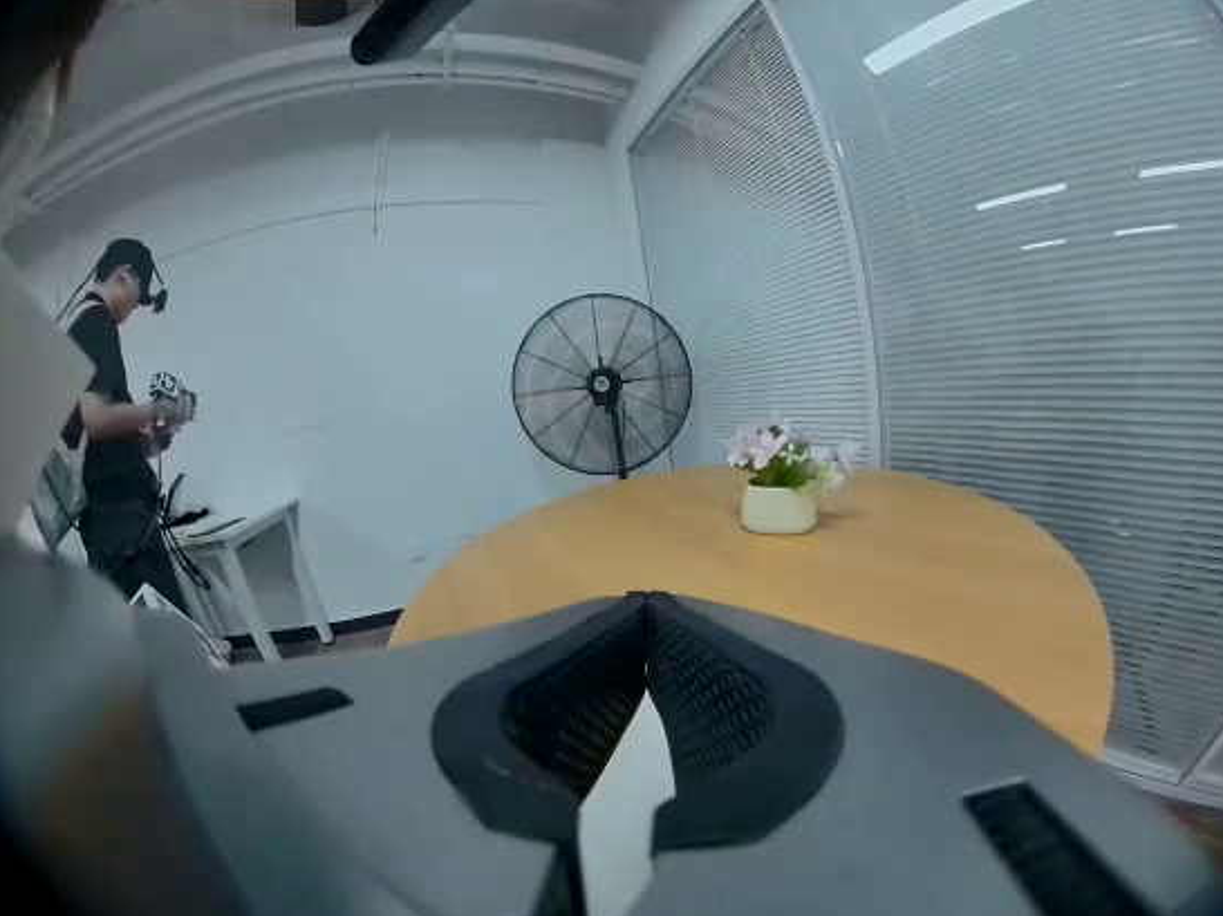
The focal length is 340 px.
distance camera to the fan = 142.3 cm
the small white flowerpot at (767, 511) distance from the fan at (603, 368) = 105.9 cm
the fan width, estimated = 75.6 cm
